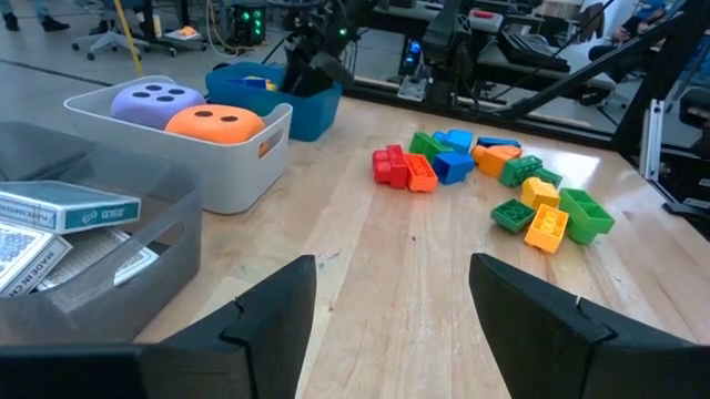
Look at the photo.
What's farther from the viewpoint: the spot at (439, 275) or the spot at (297, 26)?
Answer: the spot at (297, 26)
How far does the camera sit from the spot at (428, 314)? Use cm. A rough figure will do.
Answer: 30 centimetres
Quick one: depth of the spot at (88, 84)? Use cm. A rough figure will do.
Answer: 214 centimetres
Now find how far the spot at (88, 84) is from the spot at (428, 314). Use cm. A rough figure will do.
Answer: 262 centimetres
between the spot at (357, 177) and the spot at (279, 335) which is further from camera
Answer: the spot at (357, 177)
